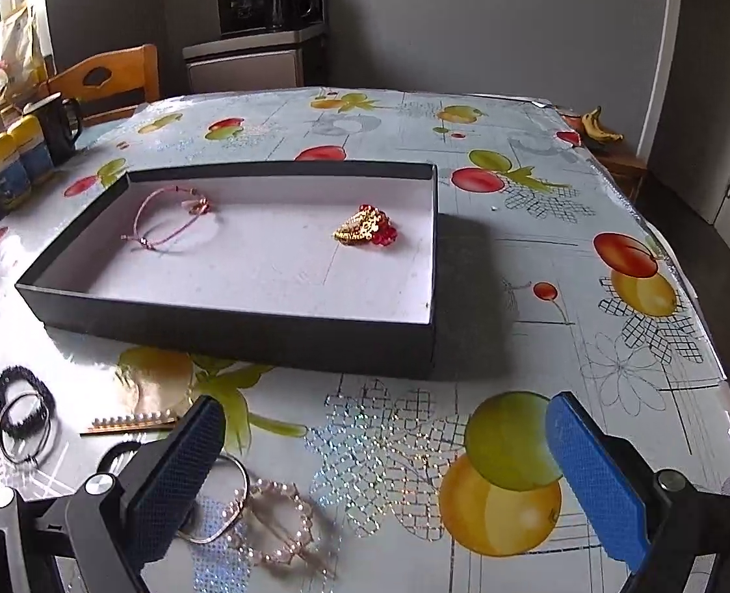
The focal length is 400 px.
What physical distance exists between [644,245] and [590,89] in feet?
4.31

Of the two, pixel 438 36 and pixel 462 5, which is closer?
pixel 462 5

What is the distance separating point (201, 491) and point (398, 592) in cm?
9.7

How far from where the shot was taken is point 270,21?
1.10m

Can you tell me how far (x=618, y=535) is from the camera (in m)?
0.06

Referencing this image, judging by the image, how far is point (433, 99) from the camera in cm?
56.6

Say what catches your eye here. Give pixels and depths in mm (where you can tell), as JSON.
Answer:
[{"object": "tray", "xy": [231, 335], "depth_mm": 198}, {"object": "pearl bracelet", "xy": [283, 527]}]

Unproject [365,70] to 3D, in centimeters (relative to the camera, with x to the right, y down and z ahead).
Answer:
(-0.5, -83.2, 131.0)

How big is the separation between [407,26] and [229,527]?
1.48 metres

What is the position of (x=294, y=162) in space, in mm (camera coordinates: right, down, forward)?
(-58, -109, 309)

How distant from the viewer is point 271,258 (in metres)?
0.28

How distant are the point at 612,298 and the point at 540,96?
1.34m

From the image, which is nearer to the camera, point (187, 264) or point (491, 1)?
point (187, 264)

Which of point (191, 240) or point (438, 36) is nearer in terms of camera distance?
point (191, 240)

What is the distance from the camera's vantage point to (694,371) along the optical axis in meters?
0.19

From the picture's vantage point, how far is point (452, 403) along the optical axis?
0.19 meters

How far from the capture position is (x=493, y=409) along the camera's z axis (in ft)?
0.61

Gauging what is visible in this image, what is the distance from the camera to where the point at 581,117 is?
112.4cm
